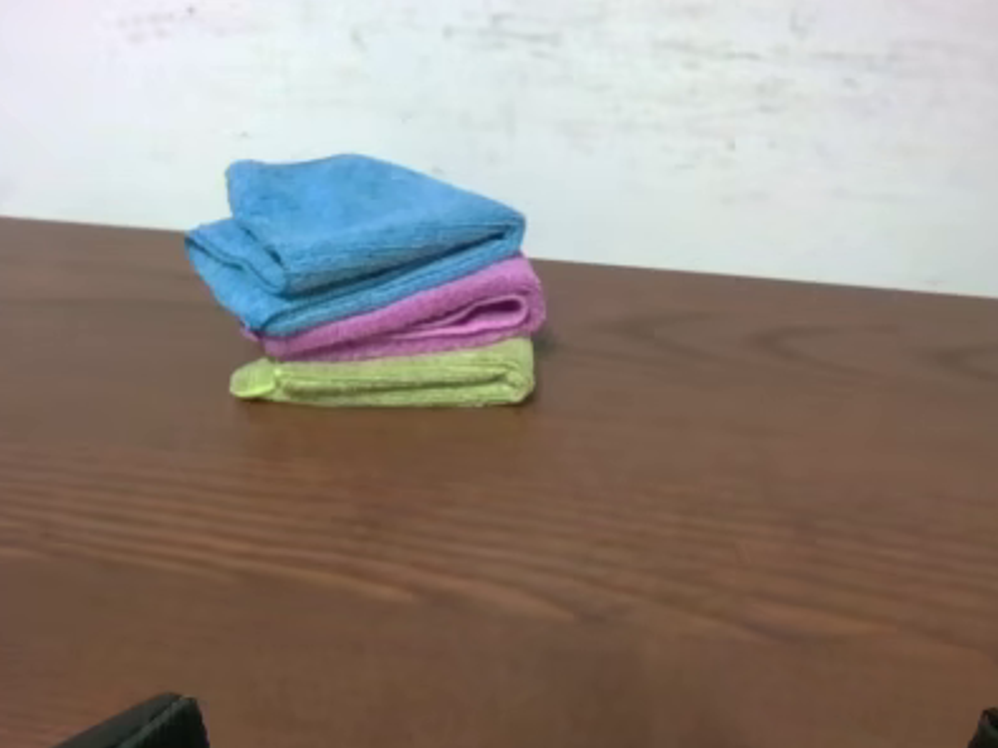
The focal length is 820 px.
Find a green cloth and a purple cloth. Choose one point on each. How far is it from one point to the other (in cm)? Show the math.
Green cloth: at (468, 377), depth ≈ 43.2 cm
Purple cloth: at (481, 309), depth ≈ 45.0 cm
Offset across the image ≈ 3.9 cm
Depth offset = 45.0 − 43.2 = 1.8 cm
Straight-line distance = √(offset across the image² + depth offset²) = √(3.9² + 1.8²) = 4.3 cm
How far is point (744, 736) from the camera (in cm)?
27.8
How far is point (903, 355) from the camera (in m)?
0.51
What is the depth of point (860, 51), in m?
0.55
